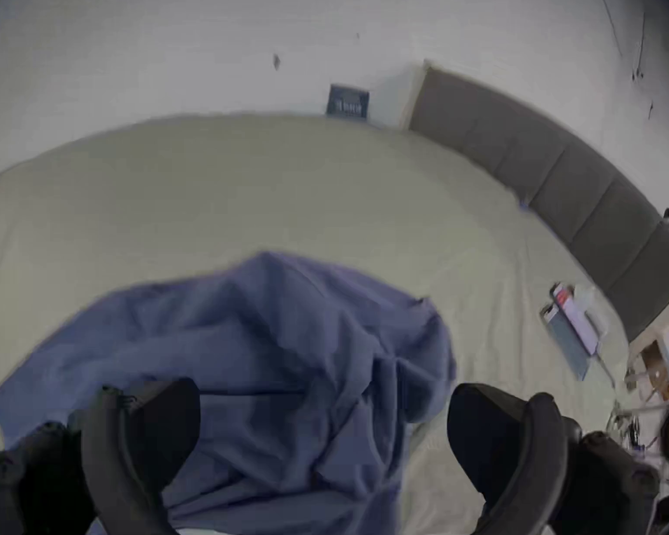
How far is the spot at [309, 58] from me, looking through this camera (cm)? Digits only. 65.2
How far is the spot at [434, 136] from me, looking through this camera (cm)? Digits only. 80.7
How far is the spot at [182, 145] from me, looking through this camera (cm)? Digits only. 39.5
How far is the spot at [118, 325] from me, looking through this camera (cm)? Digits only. 13.6
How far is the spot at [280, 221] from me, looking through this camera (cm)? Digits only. 28.4
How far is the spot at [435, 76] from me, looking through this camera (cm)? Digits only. 72.5
